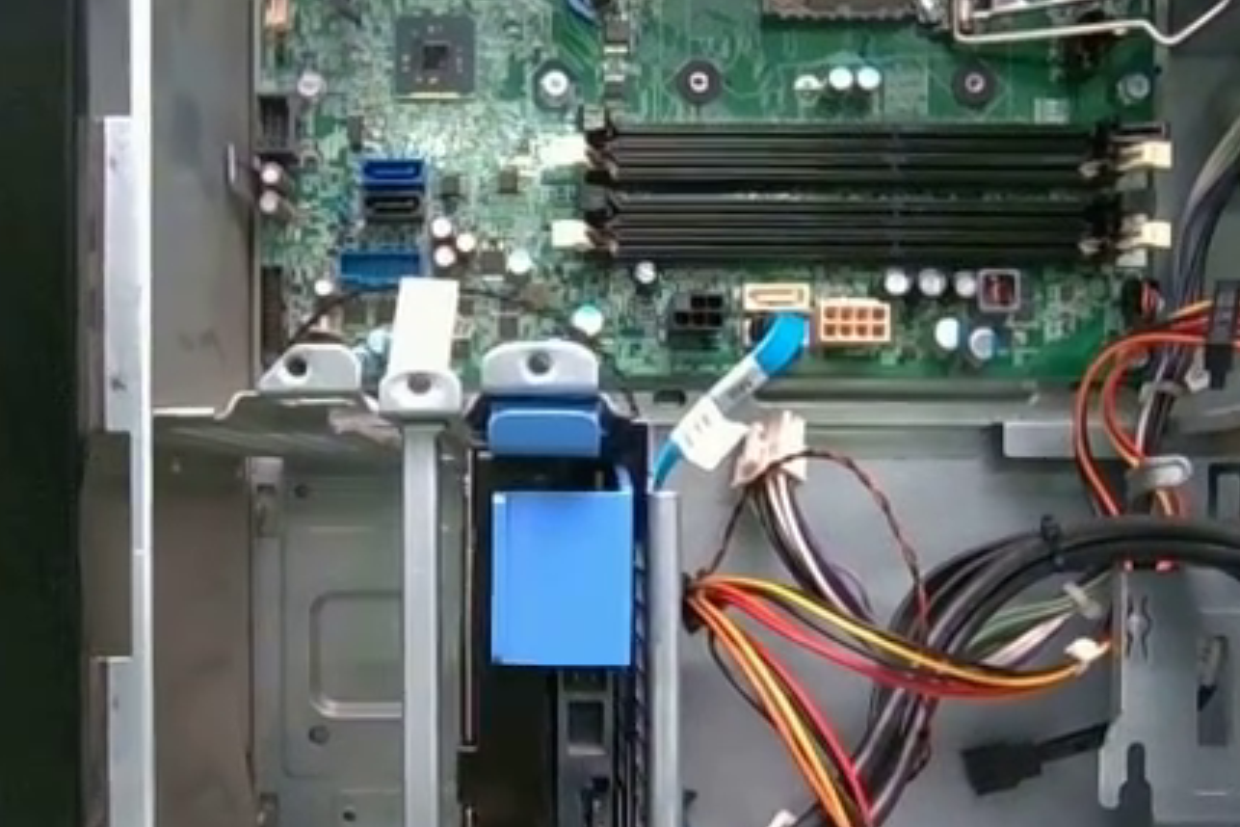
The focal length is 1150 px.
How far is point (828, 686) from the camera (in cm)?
33.5
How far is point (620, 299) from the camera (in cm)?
31.8
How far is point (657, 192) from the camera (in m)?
0.316
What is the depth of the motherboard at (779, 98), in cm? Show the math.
Physical size ~ 24.9 cm
Endpoints: (258, 98), (1154, 98)
Apparent size = 1154 - 258 = 896 px
Distance = focal length * physical size / apparent size = 1150 * 24.9 / 896 = 32.0 cm
